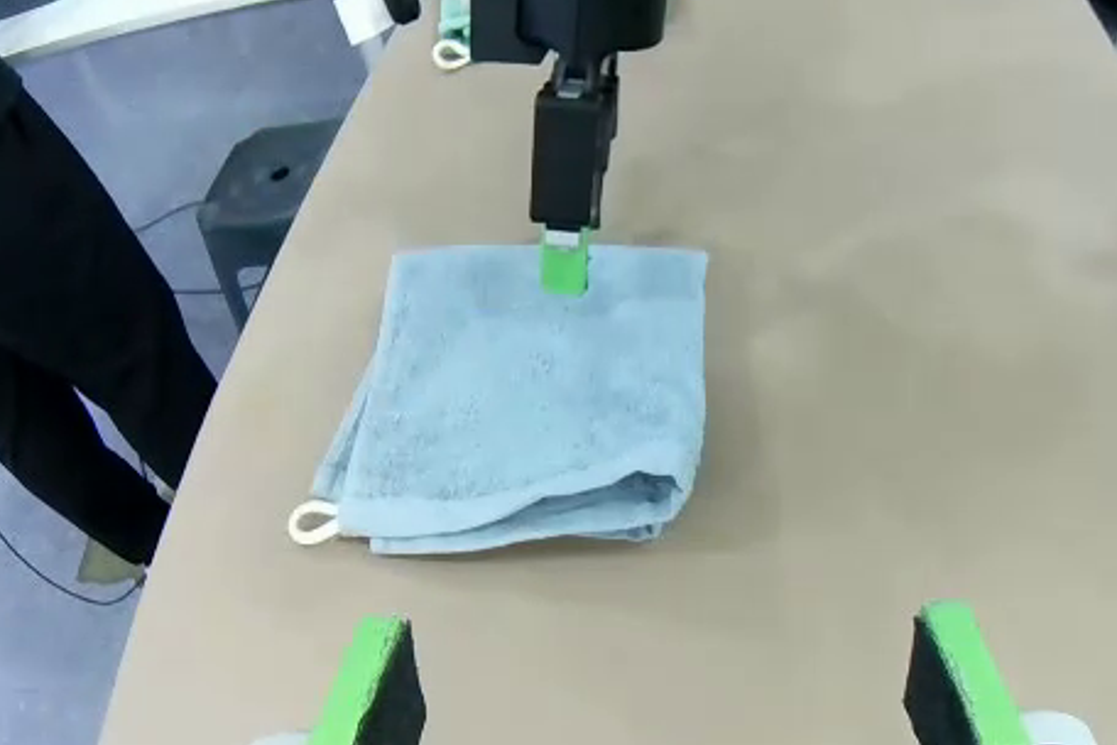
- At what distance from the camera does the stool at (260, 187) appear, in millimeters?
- 1332 mm.
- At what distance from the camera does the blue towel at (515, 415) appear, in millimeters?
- 439 mm.
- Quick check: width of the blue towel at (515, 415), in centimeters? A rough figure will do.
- 18 cm.
